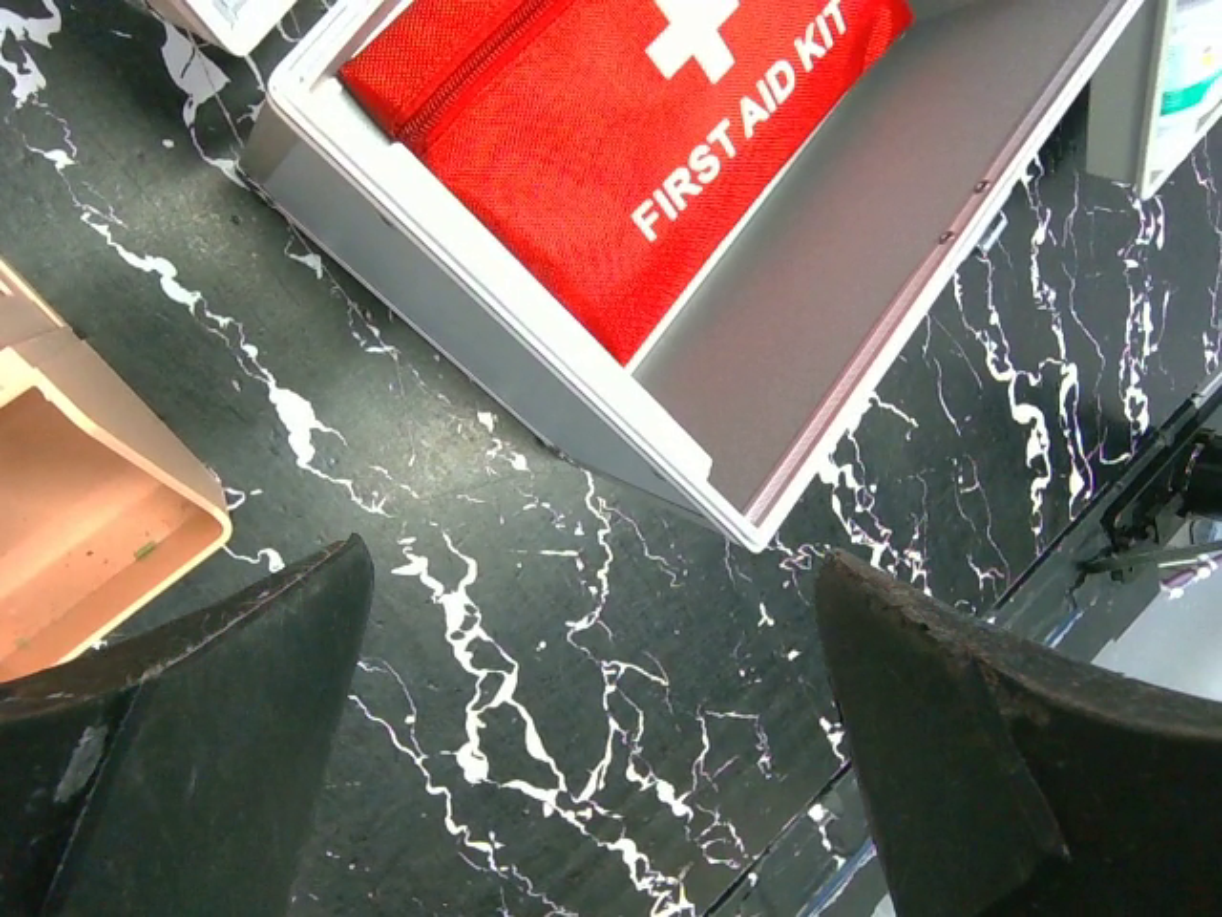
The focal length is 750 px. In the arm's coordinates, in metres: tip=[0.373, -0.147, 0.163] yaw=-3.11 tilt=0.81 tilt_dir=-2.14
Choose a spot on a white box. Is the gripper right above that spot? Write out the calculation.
White box: at (722, 421)
Going straight down, the gripper lands at: (393, 435)
Gap right in the picture ≈ 0.085 m
Gap up in the picture ≈ 0.009 m
Picture right, in the arm's axes = (cos(yaw), sin(yaw)) = (cos(-3.11), sin(-3.11)) = (-1.000, -0.032)
Picture up, in the arm's axes = (-sin(yaw), cos(yaw)) = (0.032, -1.000)
Move = gap right · picture right + gap up · picture up = 0.085 · (-1.000, -0.032) + 0.009 · (0.032, -1.000) = (-0.085, -0.012) m
Target = tip + move = (0.373, -0.147) + (-0.085, -0.012) = (0.288, -0.159) m
Distance to move = √((-0.085)² + (-0.012)²) = 0.086 m
Lined up (within 0.02 m)? 0.086 ≥ 0.02, so no
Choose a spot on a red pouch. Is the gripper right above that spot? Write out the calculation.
Red pouch: at (608, 132)
Going straight down, the gripper lands at: (393, 435)
Gap right in the picture ≈ 0.068 m
Gap up in the picture ≈ 0.103 m
Picture right, in the arm's axes = (cos(yaw), sin(yaw)) = (cos(-3.11), sin(-3.11)) = (-1.000, -0.032)
Picture up, in the arm's axes = (-sin(yaw), cos(yaw)) = (0.032, -1.000)
Move = gap right · picture right + gap up · picture up = 0.068 · (-1.000, -0.032) + 0.103 · (0.032, -1.000) = (-0.065, -0.105) m
Target = tip + move = (0.373, -0.147) + (-0.065, -0.105) = (0.308, -0.252) m
Distance to move = √((-0.065)² + (-0.105)²) = 0.123 m
Lined up (within 0.02 m)? 0.123 ≥ 0.02, so no
